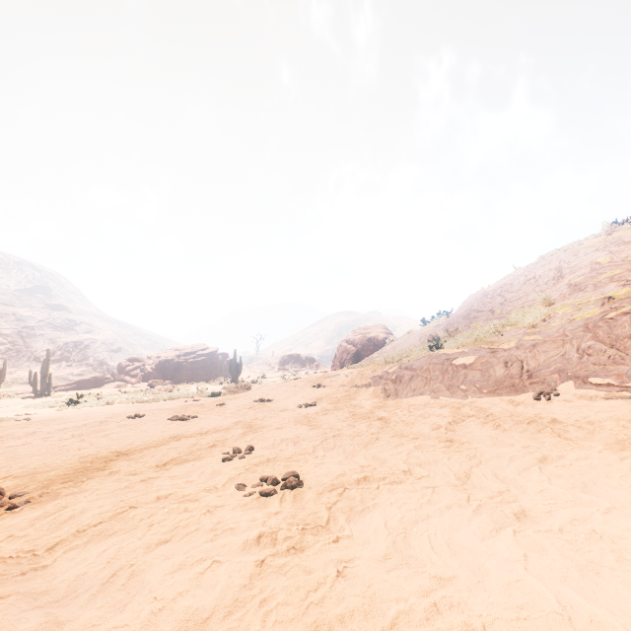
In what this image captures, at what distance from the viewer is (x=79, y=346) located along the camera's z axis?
207 ft

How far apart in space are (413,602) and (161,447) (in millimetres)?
4814

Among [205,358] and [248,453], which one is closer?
[248,453]

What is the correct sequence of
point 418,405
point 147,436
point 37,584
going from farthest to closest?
point 418,405, point 147,436, point 37,584

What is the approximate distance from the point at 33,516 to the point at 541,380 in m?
7.73

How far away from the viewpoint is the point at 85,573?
77.9 inches

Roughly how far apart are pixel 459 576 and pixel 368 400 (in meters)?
7.04

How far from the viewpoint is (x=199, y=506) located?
2834 mm

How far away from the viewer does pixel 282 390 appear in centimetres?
1220

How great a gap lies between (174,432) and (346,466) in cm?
419

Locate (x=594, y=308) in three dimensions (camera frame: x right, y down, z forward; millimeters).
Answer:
(6335, -168, 7176)

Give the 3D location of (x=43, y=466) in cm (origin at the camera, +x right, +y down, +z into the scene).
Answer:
(-386, 215, 448)

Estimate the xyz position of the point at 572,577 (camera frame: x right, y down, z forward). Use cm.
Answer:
(138, 141, 170)

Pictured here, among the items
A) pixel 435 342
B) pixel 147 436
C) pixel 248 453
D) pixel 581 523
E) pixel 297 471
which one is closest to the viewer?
pixel 581 523

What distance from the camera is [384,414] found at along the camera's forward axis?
6.66 metres

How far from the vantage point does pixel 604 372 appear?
17.8 ft

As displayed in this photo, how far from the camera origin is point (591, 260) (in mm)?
9992

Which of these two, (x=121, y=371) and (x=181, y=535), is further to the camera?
(x=121, y=371)

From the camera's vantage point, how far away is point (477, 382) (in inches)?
280

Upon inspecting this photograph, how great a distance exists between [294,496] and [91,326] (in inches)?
3521

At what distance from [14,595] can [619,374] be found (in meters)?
7.59

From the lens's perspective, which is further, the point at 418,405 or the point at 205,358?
the point at 205,358

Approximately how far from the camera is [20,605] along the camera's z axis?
5.62 feet
